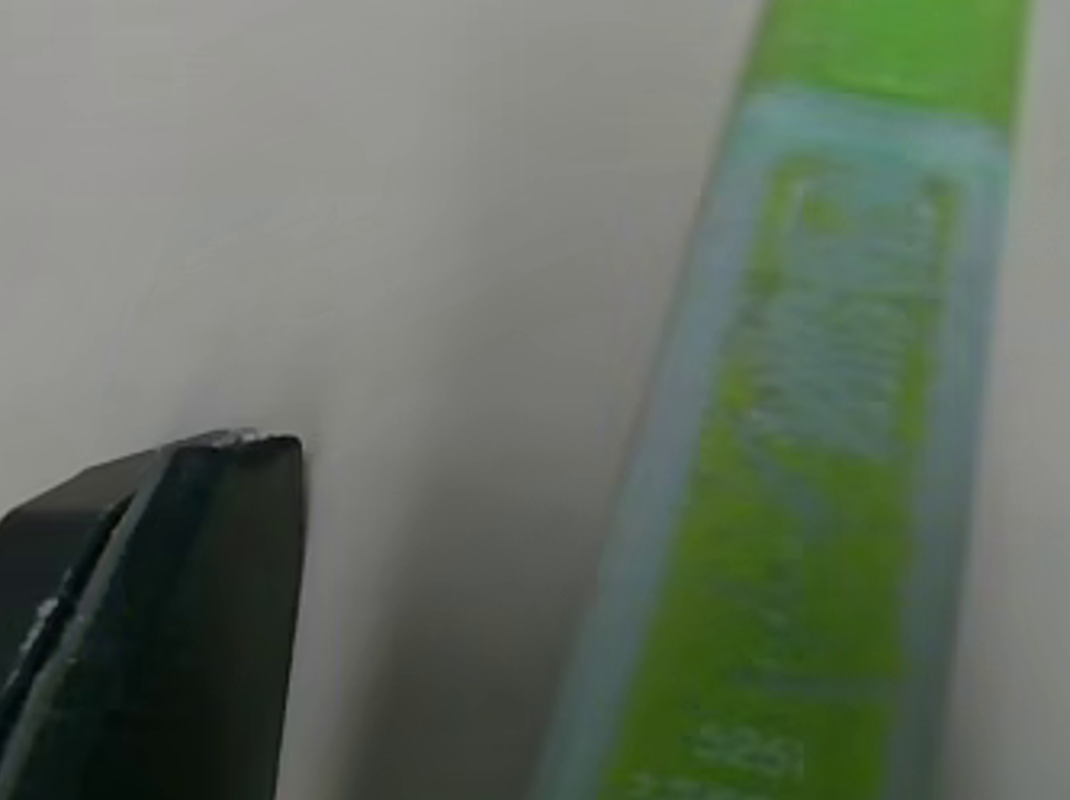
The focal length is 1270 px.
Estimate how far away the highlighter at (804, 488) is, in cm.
8.8
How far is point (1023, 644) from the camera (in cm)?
9.8
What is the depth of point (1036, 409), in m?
0.109
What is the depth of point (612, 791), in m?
0.076
